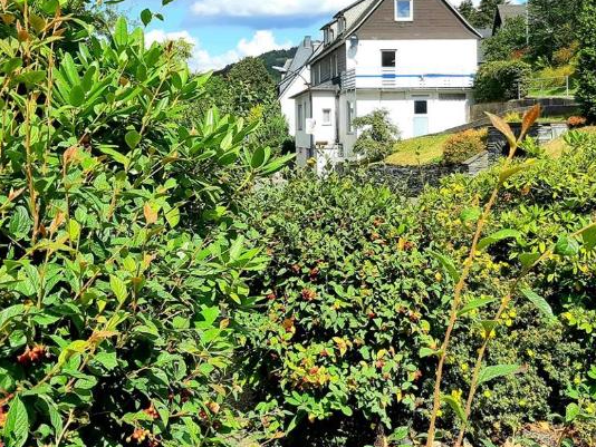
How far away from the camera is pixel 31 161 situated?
1.93 metres

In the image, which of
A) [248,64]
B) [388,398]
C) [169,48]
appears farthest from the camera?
[248,64]

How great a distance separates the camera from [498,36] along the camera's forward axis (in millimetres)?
55988

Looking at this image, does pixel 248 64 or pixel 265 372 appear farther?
pixel 248 64

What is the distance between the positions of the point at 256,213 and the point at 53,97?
348 cm

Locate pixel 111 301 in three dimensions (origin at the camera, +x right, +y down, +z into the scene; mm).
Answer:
(-503, 206, 2000)

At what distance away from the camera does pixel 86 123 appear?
235 cm

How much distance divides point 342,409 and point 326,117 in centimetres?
4205

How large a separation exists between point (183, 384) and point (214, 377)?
2.30 feet

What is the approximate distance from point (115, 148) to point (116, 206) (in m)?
0.27

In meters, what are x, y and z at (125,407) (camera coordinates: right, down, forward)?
(-0.50, 0.53, 2.19)

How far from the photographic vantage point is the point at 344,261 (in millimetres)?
5310

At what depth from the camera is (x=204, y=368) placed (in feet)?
7.32

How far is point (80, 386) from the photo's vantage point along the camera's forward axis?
1.72m

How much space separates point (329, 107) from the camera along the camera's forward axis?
46.4 meters

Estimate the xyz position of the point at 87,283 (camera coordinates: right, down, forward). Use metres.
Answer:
(-0.53, 0.15, 1.88)

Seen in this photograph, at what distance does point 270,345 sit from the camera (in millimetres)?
5295

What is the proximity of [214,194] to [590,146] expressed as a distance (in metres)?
5.17

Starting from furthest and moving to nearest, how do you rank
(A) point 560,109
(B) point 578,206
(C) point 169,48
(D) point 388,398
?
(A) point 560,109, (B) point 578,206, (D) point 388,398, (C) point 169,48

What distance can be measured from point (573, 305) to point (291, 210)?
7.98 feet

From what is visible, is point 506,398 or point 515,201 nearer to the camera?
point 506,398

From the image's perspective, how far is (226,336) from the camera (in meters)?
2.37

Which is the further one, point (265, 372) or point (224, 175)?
point (265, 372)
